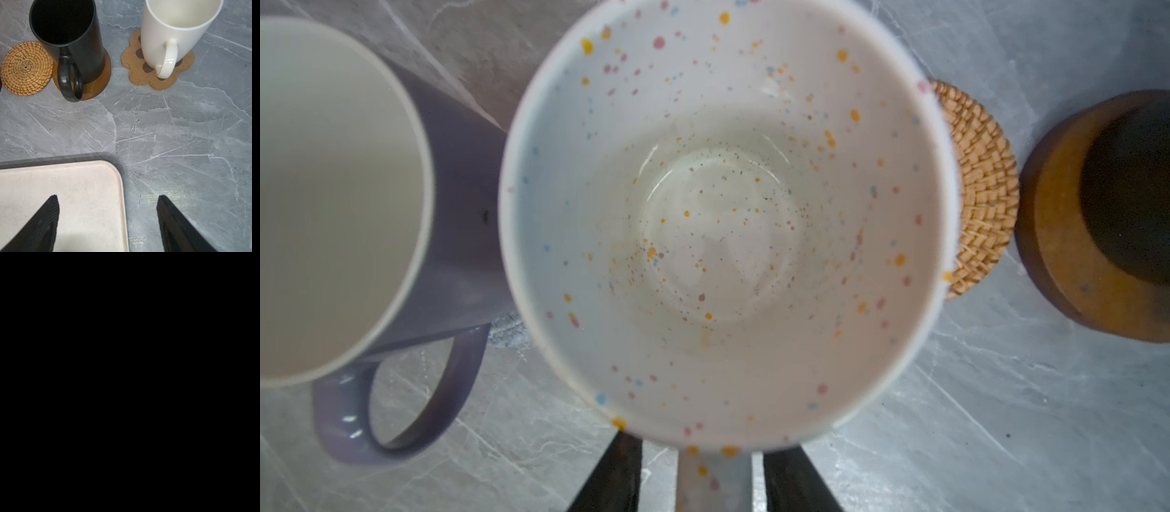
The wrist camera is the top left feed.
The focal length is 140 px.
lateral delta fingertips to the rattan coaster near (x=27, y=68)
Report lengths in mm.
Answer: For the rattan coaster near (x=27, y=68): 165 mm left.
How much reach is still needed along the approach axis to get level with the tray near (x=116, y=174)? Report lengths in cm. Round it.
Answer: Still 11 cm.
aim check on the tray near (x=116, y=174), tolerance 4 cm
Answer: no
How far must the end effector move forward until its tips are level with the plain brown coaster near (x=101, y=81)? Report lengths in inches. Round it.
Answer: 8 in ahead.
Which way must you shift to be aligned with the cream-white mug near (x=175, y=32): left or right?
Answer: Right, I think.
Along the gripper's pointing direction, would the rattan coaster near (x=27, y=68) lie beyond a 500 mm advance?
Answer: no
